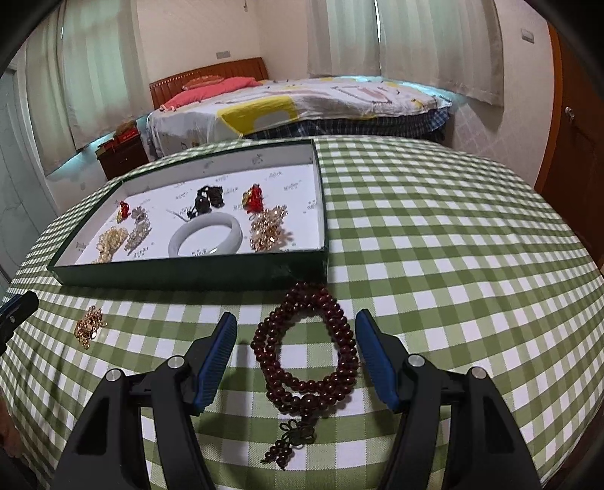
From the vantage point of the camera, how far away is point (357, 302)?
14.3cm

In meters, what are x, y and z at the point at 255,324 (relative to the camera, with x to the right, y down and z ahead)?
(-0.024, 0.041, 0.139)

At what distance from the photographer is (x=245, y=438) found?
0.090 m

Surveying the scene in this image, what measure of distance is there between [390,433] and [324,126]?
738mm

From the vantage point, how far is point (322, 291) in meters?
0.138

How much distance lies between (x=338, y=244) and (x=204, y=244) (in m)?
0.116

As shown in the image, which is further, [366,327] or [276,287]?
[276,287]

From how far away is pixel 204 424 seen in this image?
0.310 feet

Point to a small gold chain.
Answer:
(88, 323)

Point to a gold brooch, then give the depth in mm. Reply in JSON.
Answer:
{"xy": [270, 230], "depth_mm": 183}

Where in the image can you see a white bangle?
(205, 234)

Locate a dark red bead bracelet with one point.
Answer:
(308, 350)

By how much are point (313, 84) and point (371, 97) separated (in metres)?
0.448

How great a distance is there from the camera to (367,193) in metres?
0.234

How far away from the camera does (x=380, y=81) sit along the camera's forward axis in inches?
48.56

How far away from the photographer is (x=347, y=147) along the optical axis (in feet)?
1.096

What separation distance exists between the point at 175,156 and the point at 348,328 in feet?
1.673

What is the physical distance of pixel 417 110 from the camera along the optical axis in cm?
85.4

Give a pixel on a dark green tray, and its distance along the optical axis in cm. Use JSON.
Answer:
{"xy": [188, 273], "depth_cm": 14.5}

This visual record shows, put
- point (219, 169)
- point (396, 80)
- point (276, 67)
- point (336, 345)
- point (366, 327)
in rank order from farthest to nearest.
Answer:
point (276, 67) → point (396, 80) → point (219, 169) → point (336, 345) → point (366, 327)

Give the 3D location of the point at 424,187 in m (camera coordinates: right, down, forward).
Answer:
(0.158, -0.087, 0.239)

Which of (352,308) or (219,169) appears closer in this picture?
(352,308)
